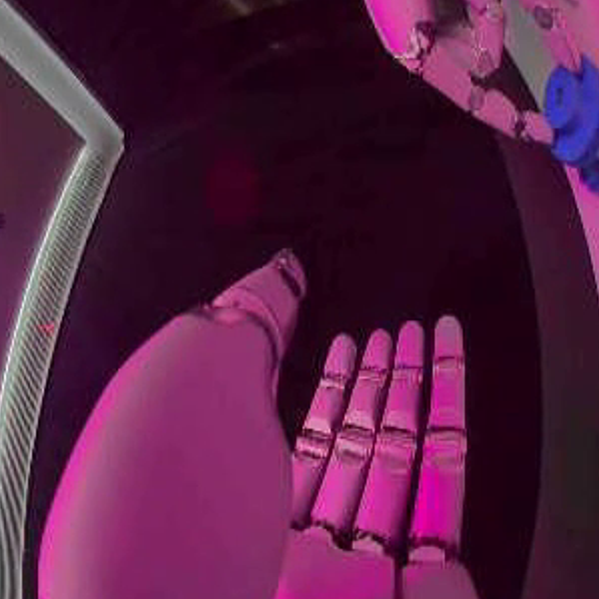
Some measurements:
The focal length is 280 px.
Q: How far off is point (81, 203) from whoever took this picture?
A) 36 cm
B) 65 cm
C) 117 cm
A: C
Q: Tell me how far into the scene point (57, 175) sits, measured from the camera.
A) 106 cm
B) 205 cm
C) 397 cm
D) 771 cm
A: A
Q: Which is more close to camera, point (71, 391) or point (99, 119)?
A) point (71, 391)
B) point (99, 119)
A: A
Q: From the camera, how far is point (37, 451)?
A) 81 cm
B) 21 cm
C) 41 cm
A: A
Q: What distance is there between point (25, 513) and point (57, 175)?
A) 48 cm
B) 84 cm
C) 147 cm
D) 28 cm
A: C
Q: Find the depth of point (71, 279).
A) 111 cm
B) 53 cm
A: A
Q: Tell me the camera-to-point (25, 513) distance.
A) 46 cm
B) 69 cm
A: B
